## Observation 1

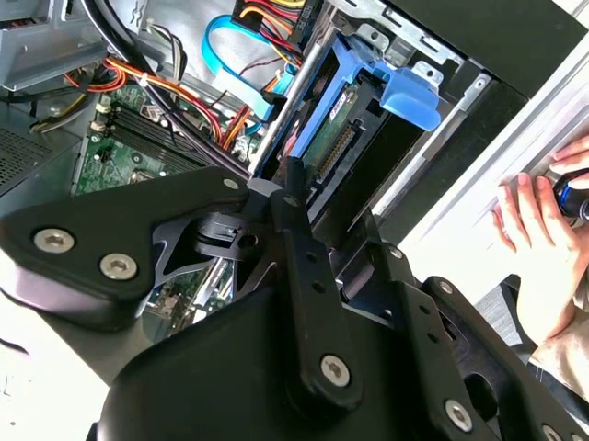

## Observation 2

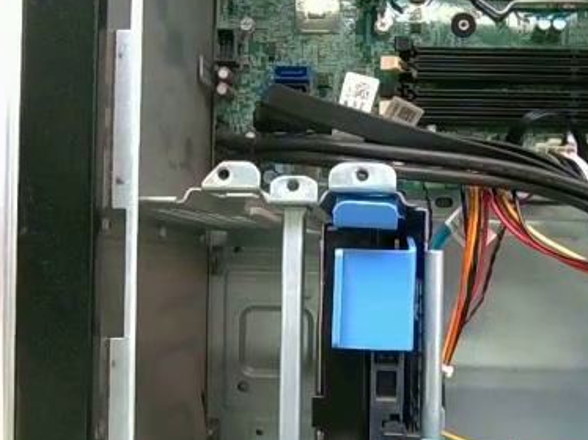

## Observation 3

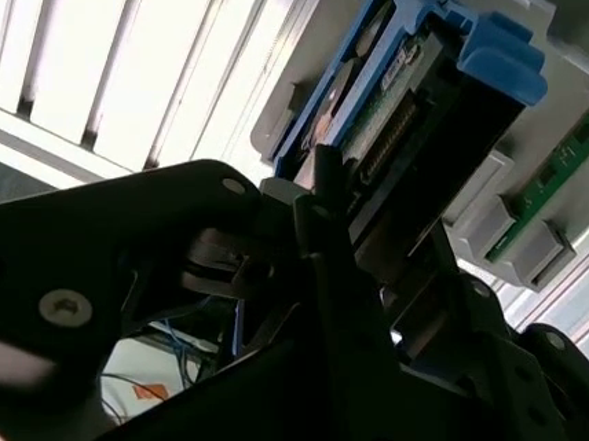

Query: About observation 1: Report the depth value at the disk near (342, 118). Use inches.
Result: I'd say 5.3 inches.
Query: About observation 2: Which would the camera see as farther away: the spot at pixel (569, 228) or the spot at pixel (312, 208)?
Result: the spot at pixel (569, 228)
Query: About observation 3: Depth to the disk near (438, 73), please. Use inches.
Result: About 4.9 inches from the camera.
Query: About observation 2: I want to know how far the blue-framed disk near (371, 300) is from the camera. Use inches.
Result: 6.2 inches or so.
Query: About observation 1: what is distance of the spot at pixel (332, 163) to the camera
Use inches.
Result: Maybe 5.4 inches.
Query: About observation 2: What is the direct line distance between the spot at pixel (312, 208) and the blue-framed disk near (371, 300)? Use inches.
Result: It comes to 1.2 inches.
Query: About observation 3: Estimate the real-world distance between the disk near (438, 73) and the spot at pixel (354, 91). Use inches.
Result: Estimated: 2.4 inches.
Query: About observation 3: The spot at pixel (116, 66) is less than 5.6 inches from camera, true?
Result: No
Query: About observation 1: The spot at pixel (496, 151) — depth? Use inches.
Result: 14.9 inches or so.
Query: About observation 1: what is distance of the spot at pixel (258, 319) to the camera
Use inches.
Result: The spot at pixel (258, 319) sits about 3.0 inches away.
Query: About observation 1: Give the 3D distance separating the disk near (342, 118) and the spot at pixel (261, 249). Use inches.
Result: Close to 2.3 inches.
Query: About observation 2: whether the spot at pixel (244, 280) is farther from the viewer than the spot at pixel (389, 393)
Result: Yes
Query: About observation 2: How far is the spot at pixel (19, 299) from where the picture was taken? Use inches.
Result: It's roughly 6.0 inches from the lens.
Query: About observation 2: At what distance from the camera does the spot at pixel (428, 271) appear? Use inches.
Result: About 6.5 inches from the camera.
